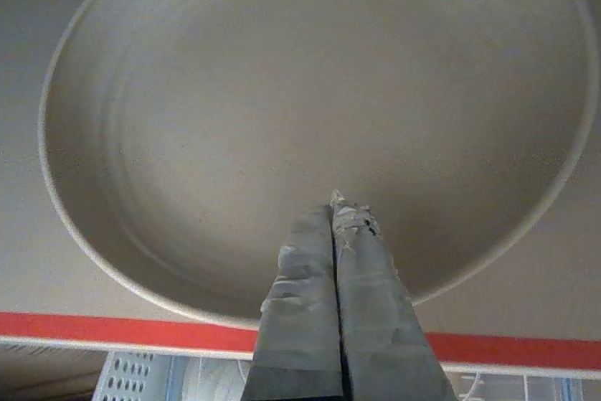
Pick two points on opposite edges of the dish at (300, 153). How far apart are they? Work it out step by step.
Actual size ~ 18.8 cm
Edges: (39, 153), (580, 153)
Size in pixels = 580 - 39 = 541 px
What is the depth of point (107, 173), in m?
0.189
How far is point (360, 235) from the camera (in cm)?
11.1
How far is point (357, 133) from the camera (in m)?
0.191
